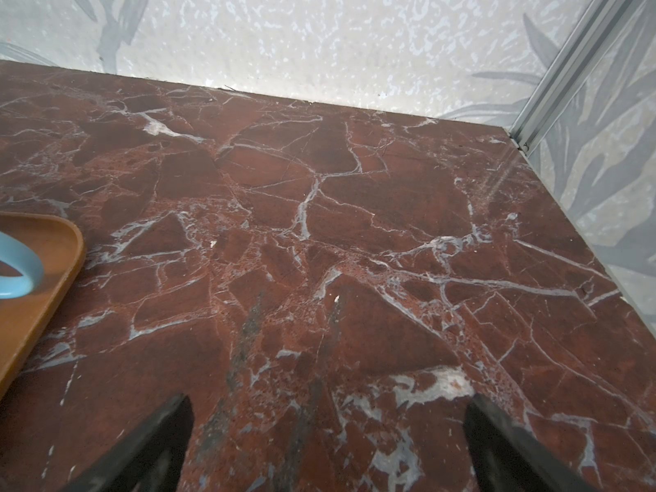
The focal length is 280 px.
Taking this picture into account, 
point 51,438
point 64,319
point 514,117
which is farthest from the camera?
point 514,117

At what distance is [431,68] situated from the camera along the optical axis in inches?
15.18

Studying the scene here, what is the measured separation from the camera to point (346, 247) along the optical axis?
226 millimetres

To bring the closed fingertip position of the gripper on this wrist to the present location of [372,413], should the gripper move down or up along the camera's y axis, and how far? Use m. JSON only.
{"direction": "down", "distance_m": 0.038}

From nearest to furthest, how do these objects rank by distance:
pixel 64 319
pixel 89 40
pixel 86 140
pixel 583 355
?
pixel 64 319, pixel 583 355, pixel 86 140, pixel 89 40

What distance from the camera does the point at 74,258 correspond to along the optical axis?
172 mm

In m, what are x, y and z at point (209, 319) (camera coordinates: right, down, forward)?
(-0.076, 0.044, 0.175)

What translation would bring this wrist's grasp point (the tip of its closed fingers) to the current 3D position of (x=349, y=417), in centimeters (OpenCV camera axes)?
(1.4, 3.8, 5.9)

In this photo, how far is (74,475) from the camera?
4.83 inches

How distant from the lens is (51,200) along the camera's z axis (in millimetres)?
215

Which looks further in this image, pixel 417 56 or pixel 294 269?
pixel 417 56

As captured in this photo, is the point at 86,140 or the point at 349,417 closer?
the point at 349,417

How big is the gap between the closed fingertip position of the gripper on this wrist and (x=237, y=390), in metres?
0.081

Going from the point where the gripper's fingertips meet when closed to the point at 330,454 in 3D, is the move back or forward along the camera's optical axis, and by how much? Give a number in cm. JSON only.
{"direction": "forward", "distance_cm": 4.8}

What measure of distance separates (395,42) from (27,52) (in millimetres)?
483

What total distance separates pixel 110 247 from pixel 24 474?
12.3 centimetres

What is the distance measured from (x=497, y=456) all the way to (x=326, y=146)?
28.7 cm

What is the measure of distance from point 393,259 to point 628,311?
19.5 cm

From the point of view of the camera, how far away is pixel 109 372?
15.0 cm

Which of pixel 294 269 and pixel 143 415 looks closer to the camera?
pixel 143 415

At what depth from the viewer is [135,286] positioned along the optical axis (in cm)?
18.2

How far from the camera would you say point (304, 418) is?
15.0 centimetres

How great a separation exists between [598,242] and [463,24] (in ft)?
0.975

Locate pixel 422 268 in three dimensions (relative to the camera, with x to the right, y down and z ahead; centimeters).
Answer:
(7.6, 1.7, 22.5)

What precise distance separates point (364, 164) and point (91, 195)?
248 millimetres

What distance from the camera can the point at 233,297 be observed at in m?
0.186

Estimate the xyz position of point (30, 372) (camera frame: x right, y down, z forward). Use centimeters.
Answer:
(-15.8, 6.3, 14.4)
